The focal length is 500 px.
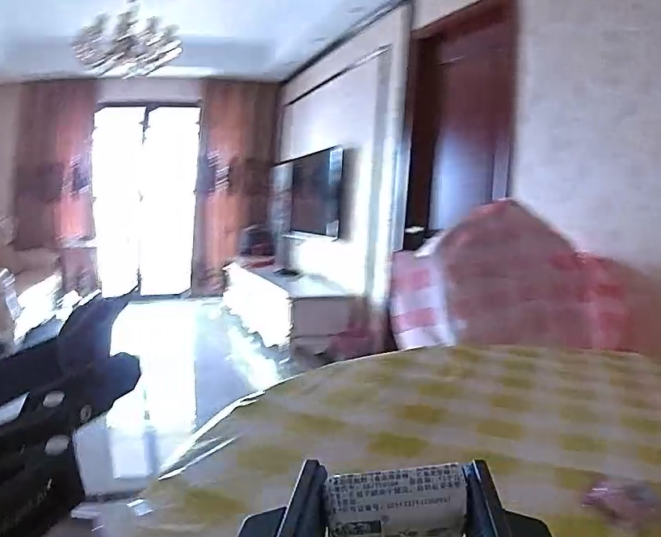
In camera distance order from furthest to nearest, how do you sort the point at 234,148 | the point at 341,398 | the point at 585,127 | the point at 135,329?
the point at 234,148 > the point at 135,329 > the point at 585,127 > the point at 341,398

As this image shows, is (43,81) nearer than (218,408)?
No

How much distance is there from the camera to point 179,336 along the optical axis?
4.031 metres

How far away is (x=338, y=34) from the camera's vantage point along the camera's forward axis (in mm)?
3821

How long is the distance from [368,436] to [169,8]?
4.171 m

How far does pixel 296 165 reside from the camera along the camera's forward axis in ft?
15.215

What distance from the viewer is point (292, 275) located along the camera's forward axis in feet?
13.886

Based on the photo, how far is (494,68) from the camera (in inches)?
87.39

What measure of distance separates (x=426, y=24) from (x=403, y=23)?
28.7cm

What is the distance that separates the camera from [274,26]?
4.164 m

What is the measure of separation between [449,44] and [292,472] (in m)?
2.672

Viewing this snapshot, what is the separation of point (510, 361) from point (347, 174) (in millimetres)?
2855

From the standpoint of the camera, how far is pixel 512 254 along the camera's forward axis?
4.733 ft

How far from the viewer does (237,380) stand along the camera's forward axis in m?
3.061

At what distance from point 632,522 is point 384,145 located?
292.8 cm

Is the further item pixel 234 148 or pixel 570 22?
pixel 234 148

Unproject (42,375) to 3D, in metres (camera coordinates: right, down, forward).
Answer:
(-0.122, 0.039, 0.181)

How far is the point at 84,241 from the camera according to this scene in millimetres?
4910

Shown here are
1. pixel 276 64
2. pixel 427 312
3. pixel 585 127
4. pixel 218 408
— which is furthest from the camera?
pixel 276 64

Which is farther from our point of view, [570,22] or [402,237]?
[402,237]

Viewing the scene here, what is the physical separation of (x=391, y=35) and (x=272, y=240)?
9.159ft

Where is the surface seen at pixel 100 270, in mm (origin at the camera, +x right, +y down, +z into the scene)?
(-2511, -56, 5054)

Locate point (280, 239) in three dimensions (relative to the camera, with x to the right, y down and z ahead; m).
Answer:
(-0.513, -0.305, 5.144)
